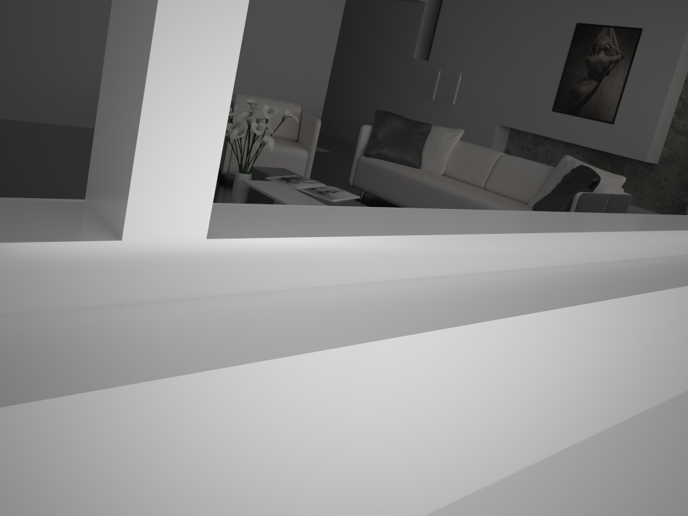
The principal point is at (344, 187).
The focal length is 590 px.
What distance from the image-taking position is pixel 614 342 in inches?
82.0

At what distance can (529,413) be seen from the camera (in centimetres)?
182

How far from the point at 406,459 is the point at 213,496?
1.82 ft

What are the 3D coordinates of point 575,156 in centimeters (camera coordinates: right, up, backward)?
(268, 36, -684)

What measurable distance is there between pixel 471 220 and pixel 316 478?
0.72 metres

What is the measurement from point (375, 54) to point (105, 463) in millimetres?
8566

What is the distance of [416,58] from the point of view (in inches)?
335

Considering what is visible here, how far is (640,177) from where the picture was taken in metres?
6.28

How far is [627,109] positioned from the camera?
6134 mm

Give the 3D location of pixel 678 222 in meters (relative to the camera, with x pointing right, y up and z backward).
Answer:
(0.82, -0.09, -1.44)

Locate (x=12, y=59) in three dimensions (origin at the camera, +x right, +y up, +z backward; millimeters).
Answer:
(-3026, 1164, -5398)

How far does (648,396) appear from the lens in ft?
8.15

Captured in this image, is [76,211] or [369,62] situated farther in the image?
[369,62]

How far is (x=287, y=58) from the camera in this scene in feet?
23.6

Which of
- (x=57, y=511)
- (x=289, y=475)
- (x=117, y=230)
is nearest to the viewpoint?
(x=117, y=230)

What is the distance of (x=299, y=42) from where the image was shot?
285 inches

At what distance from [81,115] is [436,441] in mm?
5405

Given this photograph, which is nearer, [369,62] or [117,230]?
[117,230]

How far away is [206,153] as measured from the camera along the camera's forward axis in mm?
536

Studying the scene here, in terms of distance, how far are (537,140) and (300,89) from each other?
2.99 metres

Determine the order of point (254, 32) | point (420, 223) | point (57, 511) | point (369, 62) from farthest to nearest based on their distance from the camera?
point (369, 62) > point (254, 32) > point (57, 511) > point (420, 223)

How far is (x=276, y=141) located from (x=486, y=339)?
389cm

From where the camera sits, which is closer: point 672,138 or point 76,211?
point 76,211
